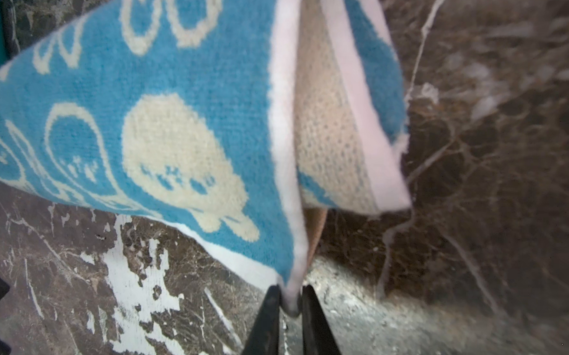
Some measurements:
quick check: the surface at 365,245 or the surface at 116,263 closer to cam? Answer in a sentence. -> That's the surface at 365,245.
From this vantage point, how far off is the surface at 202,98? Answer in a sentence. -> The depth is 6.1 centimetres.
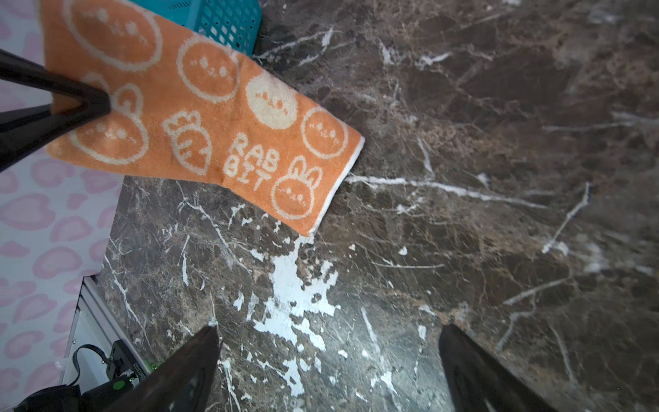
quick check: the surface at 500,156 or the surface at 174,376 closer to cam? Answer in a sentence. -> That's the surface at 174,376.
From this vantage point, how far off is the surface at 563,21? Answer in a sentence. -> The depth is 18.0 centimetres.
